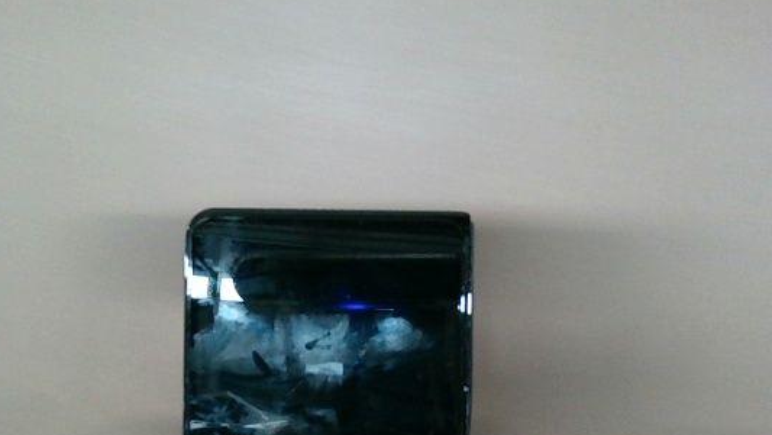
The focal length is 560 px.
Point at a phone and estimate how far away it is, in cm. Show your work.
Pixel: (328, 318)
Endpoints: (184, 413), (468, 413)
Size in pixels = 468 − 184 = 284 px
Physical size ≈ 6.7 cm
Depth = focal length × physical size ÷ size in pixels = 560 × 6.7 ÷ 284 = 13.2 cm
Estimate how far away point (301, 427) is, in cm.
13.1
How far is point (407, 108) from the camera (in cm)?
18.3
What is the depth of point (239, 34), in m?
0.18
